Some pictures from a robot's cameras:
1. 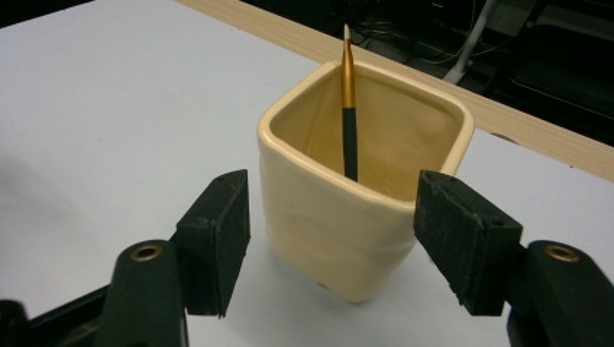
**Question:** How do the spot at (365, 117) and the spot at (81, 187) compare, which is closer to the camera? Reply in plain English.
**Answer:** Closer: the spot at (365, 117)

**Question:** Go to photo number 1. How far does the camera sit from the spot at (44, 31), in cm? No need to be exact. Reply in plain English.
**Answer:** Around 38 cm.

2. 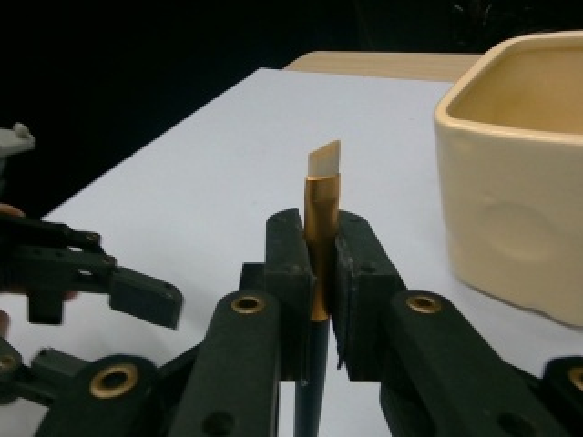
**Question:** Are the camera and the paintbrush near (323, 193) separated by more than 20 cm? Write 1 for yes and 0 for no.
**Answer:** 0

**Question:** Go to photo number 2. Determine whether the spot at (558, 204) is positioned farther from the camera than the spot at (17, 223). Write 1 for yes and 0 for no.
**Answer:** 0

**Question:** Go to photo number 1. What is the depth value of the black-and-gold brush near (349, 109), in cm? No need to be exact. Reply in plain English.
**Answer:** 17 cm from the camera.

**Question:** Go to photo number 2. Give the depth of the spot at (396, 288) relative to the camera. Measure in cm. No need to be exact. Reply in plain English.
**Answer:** Roughly 8 cm from the viewpoint.

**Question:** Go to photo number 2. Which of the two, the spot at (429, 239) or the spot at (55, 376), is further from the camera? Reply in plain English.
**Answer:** The spot at (429, 239) lies farther out.

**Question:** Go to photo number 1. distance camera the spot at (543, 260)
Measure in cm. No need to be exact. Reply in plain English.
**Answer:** It's about 6 cm away.

